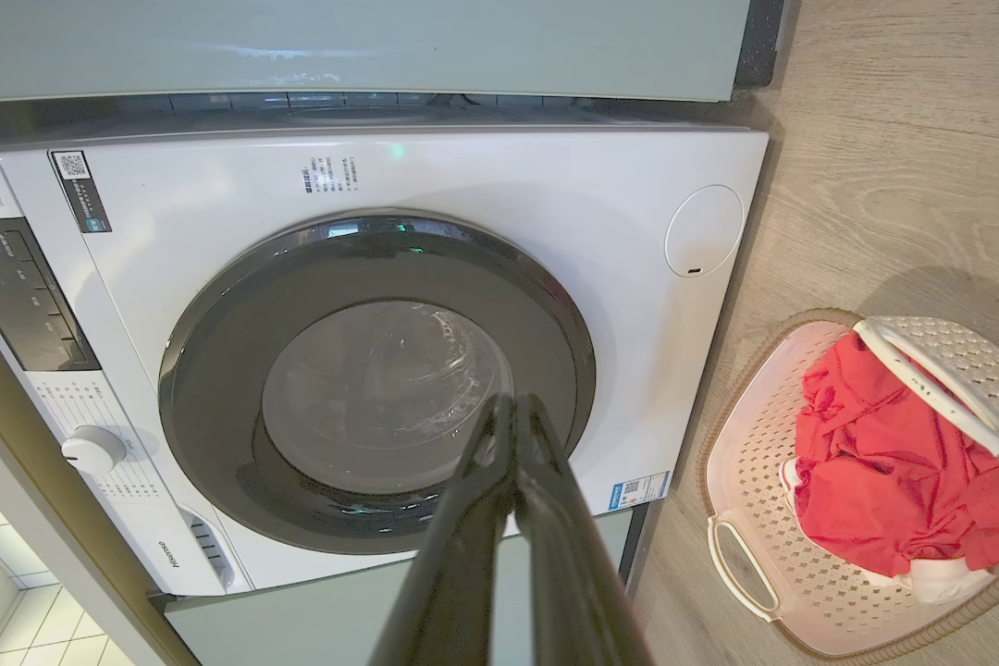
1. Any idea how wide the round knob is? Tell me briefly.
Somewhere near 2.1 in.
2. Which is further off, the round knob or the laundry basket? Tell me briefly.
Farther: the round knob
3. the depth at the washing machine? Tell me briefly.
Depth: 16.1 in.
